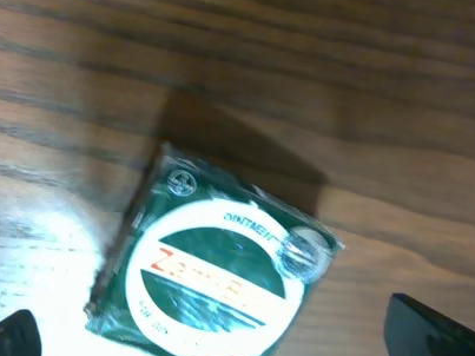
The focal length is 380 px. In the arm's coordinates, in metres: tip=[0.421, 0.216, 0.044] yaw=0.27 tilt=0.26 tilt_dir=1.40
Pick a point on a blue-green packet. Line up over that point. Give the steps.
Blue-green packet: at (222, 256)
Spot straight below the gripper: (192, 293)
Error right in the picture: about 0.010 m
Error up in the picture: about 0.012 m
Picture right, in the arm's axes = (cos(yaw), sin(yaw)) = (cos(0.27), sin(0.27)) = (0.964, 0.267)
Picture up, in the arm's axes = (-sin(yaw), cos(yaw)) = (-0.267, 0.964)
Move = error right * picture right + error up * picture up = 0.010 * (0.964, 0.267) + 0.012 * (-0.267, 0.964) = (0.006, 0.014) m
Goal = tip + move = (0.421, 0.216) + (0.006, 0.014) = (0.427, 0.230) m
Length of the move = sqrt(0.006^2 + 0.014^2) = 0.015 m
Lined up before moving (within 0.02 m)? 0.015 < 0.02, so yes
